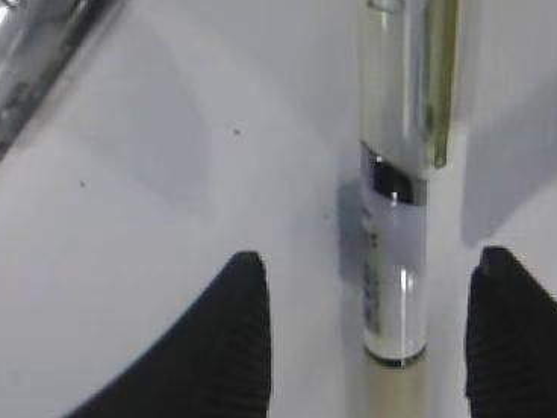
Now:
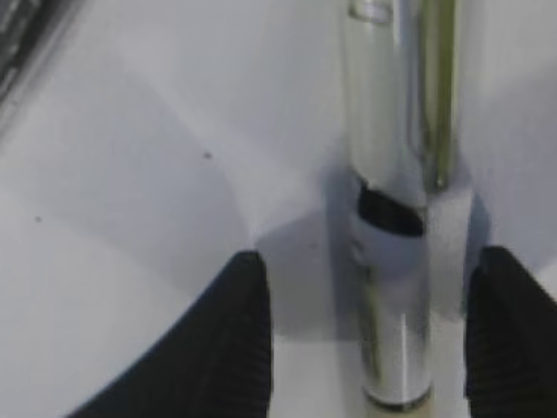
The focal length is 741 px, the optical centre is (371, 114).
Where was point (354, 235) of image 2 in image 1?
[364, 204]
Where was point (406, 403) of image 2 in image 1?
[403, 359]
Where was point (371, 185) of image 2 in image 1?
[380, 158]
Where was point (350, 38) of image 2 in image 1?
[367, 25]
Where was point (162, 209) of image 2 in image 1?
[193, 177]
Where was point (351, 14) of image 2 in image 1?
[369, 4]
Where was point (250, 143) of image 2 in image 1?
[274, 118]
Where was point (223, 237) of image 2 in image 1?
[245, 204]
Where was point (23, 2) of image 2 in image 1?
out of view
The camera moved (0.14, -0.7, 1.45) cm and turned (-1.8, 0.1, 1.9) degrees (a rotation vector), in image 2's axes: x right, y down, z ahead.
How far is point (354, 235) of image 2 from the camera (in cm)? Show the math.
In image 1: (364, 204)
Lens distortion: small
Without the rotation = (364, 204) rotated by (1.8, -0.1, -1.9) degrees = (365, 181)
Disparity in y = 181 − 235 = -54 px
Pixels from centre = 181 − 114 = 67 px
Depth = (focal length × move down − pixels from centre × move ahead) / disparity = (741 × (-0.7) − 67 × 1.45) / (-54) = (-518.7 − 97.15) / (-54) = -615.85 / (-54) = 11.4 cm
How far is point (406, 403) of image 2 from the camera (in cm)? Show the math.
In image 1: (403, 359)
Lens distortion: small
Without the rotation = (403, 359) rotated by (1.8, -0.1, -1.9) degrees = (409, 332)
Disparity in y = 332 − 403 = -71 px
Pixels from centre = 332 − 114 = 218 px
Depth = (focal length × move down − pixels from centre × move ahead) / disparity = (741 × (-0.7) − 218 × 1.45) / (-71) = (-518.7 − 316.1) / (-71) = -834.8 / (-71) = 11.8 cm
